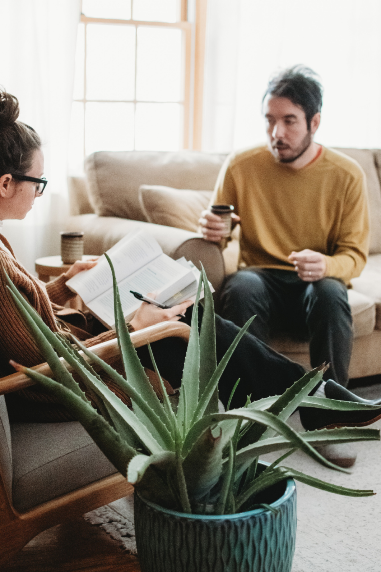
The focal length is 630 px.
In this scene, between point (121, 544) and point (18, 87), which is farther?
point (18, 87)

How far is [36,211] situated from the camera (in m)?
3.01

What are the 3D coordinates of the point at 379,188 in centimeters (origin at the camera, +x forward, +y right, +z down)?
(316, 94, -49)

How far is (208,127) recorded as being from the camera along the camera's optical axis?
3624 millimetres

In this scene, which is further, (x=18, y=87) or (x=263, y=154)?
(x=18, y=87)

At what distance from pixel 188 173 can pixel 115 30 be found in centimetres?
117

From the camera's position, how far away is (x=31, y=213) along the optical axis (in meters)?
2.98

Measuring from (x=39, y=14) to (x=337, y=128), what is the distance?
190 centimetres

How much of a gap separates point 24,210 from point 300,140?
1228 millimetres

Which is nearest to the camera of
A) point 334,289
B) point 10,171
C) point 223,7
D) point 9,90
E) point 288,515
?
point 288,515

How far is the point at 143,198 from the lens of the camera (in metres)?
2.58

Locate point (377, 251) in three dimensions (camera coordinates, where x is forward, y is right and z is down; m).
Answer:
(3.11, 0.92, -0.17)

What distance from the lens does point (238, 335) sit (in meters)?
1.07

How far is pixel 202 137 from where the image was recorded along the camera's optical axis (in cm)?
365

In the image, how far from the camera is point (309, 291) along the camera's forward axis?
7.32 ft

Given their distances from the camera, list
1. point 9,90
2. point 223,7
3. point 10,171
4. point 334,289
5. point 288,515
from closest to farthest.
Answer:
point 288,515, point 10,171, point 334,289, point 9,90, point 223,7

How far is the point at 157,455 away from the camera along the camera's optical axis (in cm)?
96

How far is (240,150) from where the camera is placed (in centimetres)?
252

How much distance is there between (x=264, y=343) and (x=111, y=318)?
0.43 meters

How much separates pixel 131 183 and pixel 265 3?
60.7 inches

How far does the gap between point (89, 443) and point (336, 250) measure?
1.40 m

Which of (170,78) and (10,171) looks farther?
(170,78)

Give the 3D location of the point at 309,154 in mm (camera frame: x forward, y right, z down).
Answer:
(2423, 455, -505)
